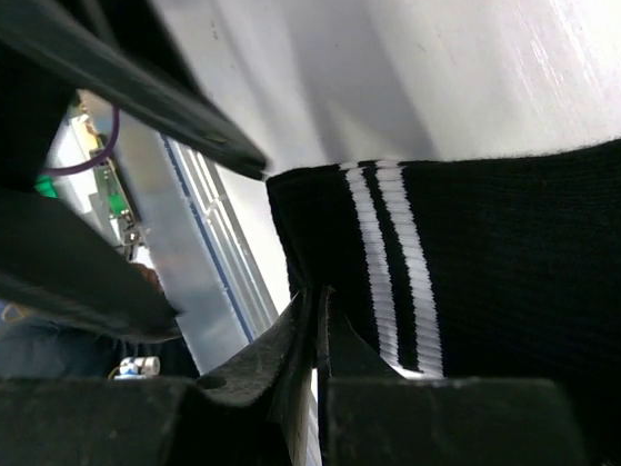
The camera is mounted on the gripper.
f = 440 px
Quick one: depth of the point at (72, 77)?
It's about 8.2 cm away.
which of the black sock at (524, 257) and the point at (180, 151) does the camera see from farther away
The point at (180, 151) is further away.
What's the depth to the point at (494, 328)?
11.2 cm, roughly.
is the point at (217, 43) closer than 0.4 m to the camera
yes
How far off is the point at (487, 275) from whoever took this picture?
It's about 11.0 cm away.
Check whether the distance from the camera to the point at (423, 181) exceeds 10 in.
no
